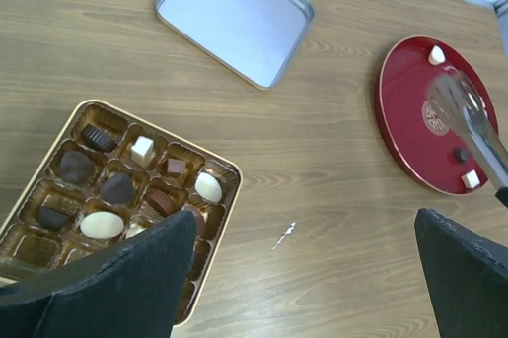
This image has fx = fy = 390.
Query: Would the centre of the photo get closer to the white sweet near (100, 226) if the white sweet were nudged slightly rightward?
Result: yes
Query: To separate the white sweet from the gripper, is it good advice to move the white sweet toward the camera image's left?
Result: yes
